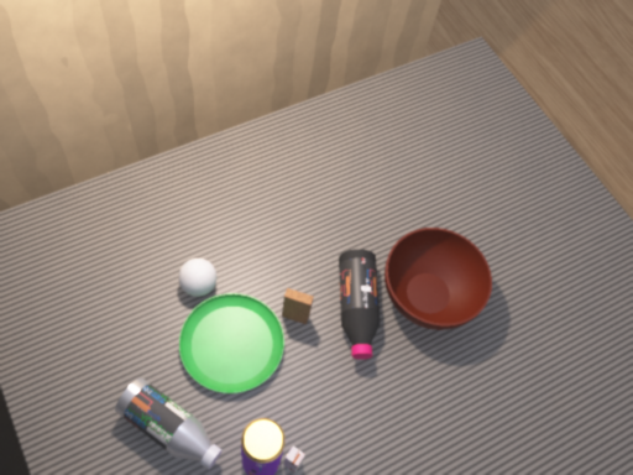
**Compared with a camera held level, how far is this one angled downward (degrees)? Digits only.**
61

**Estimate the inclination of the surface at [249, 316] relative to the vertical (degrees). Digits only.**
89

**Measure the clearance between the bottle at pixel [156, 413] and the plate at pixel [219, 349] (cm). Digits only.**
4.4

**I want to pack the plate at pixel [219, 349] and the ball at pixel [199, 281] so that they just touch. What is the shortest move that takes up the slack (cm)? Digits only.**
0.8

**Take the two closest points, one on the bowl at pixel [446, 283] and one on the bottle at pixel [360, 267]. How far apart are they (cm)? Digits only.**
1.2

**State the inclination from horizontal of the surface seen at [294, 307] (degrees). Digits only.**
90

